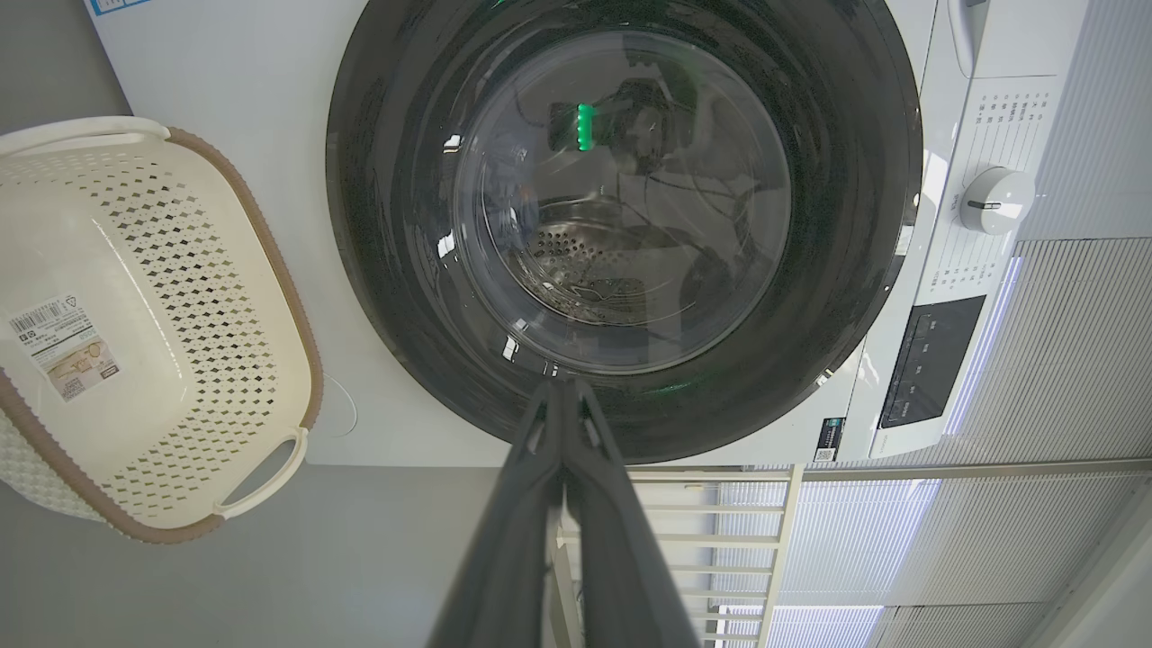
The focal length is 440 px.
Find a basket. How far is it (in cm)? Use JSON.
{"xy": [180, 271], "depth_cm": 39.0}
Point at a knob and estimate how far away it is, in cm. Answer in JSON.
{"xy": [995, 200], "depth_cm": 31.6}
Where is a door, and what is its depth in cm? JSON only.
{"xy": [388, 224], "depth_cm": 35.1}
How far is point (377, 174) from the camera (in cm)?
33.2
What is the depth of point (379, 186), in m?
0.337
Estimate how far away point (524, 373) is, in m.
0.417
